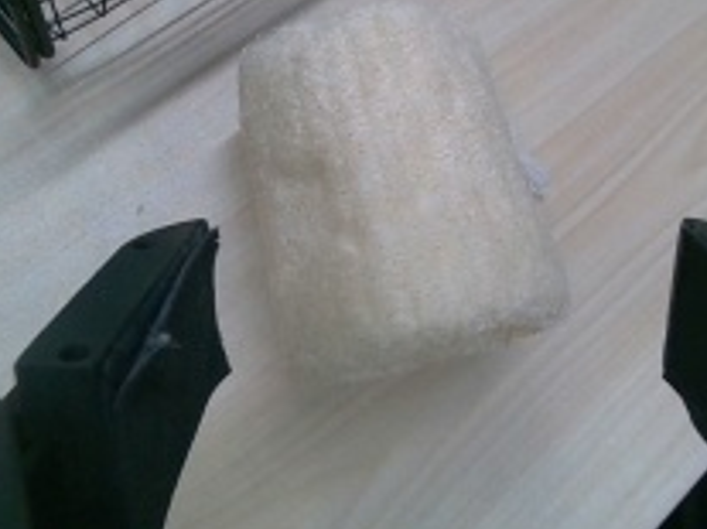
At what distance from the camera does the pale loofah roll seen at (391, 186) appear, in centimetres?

Its depth is about 14.8 centimeters.

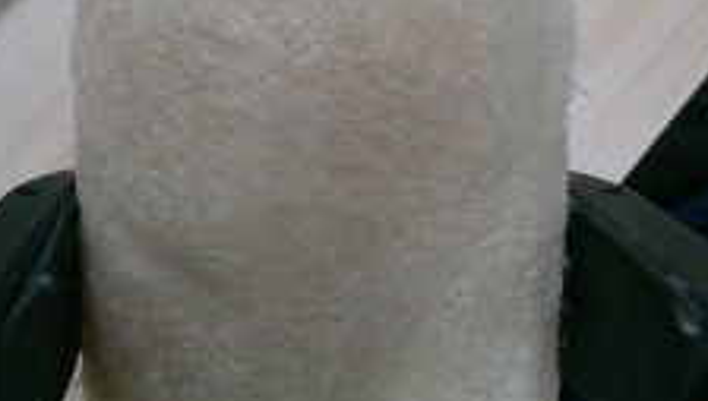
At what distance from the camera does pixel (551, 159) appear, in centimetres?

Its depth is about 8.2 centimeters.

